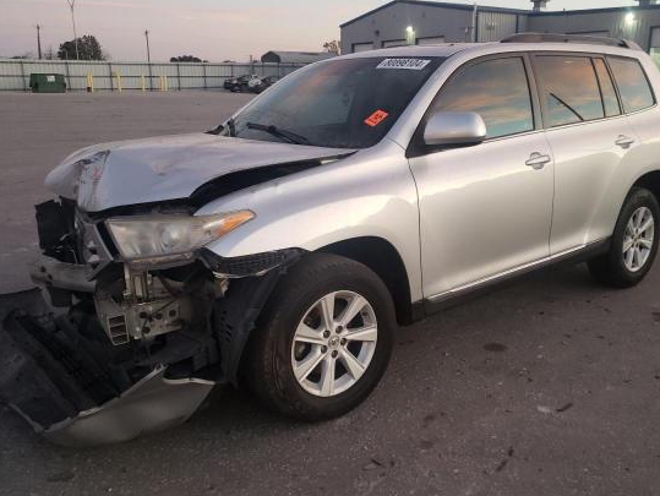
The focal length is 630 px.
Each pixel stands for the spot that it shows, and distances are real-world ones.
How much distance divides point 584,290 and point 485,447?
8.28ft

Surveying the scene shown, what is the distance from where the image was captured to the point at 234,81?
51.7 m

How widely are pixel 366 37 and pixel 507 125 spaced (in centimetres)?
4747

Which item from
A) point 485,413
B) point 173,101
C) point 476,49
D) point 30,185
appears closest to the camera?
point 485,413

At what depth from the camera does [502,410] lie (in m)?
3.25

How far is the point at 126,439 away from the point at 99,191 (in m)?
1.15

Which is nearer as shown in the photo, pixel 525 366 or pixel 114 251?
pixel 114 251

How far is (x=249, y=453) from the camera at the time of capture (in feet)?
9.59

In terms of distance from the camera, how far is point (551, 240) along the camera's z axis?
4.16 metres

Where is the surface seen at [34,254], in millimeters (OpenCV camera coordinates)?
(-2698, 55, 5845)

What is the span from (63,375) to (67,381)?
7cm

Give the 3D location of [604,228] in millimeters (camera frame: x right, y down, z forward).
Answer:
(2025, -145, 4596)

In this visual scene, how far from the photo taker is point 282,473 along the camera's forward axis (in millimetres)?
2783

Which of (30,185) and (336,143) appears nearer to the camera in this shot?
(336,143)

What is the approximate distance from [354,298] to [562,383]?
4.45 feet

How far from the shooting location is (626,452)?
2.88m

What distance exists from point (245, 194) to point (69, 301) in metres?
1.26

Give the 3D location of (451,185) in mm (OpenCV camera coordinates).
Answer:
(668, -344, 3450)

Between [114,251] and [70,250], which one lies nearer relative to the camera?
[114,251]

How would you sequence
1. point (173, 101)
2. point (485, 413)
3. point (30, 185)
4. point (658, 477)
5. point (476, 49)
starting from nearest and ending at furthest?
point (658, 477) < point (485, 413) < point (476, 49) < point (30, 185) < point (173, 101)

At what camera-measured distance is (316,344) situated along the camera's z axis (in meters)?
3.06

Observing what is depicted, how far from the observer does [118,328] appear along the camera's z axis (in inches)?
111

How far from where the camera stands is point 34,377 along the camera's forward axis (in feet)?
10.1
